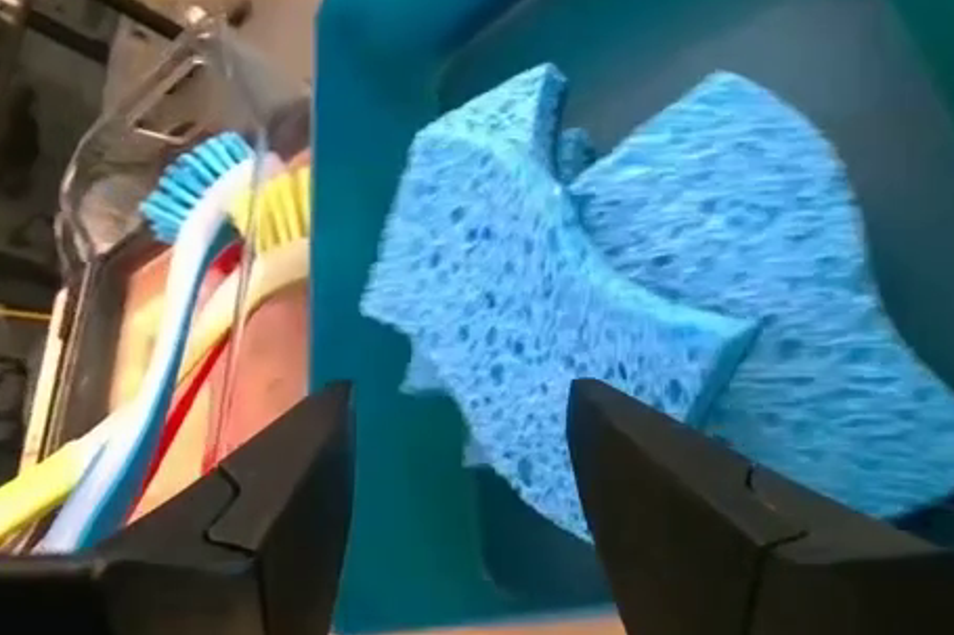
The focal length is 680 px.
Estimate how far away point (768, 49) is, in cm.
21.0
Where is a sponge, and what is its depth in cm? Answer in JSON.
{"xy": [713, 204], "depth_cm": 16.3}
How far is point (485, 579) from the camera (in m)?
0.220
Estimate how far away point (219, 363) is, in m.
0.293
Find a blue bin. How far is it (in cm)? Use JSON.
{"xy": [816, 1], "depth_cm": 20.4}
